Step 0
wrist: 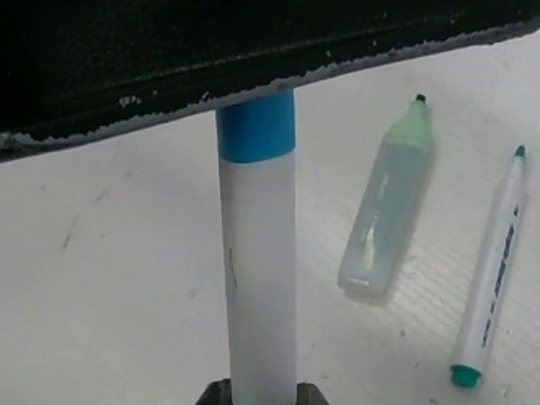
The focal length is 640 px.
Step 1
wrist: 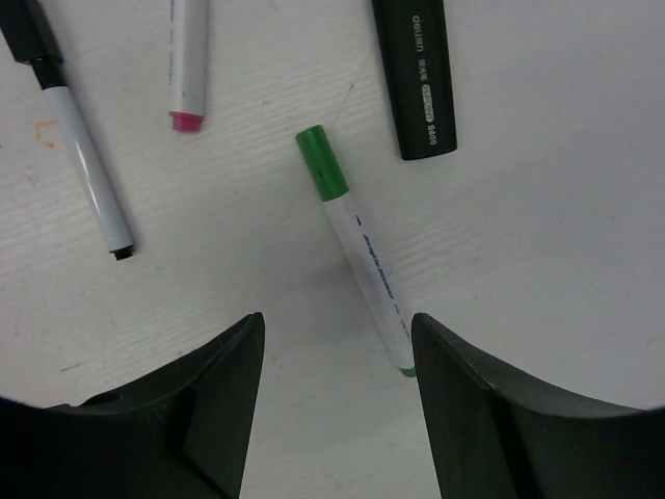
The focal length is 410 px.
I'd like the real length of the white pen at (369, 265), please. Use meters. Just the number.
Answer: 0.125
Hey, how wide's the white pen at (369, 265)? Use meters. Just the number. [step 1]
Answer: 0.014
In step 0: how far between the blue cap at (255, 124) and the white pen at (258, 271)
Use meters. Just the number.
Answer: 0.024
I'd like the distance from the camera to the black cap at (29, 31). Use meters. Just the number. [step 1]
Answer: 0.149
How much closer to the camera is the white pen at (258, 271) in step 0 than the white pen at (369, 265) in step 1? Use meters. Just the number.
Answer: 0.084
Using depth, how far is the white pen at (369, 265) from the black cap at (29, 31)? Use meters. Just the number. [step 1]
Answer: 0.160
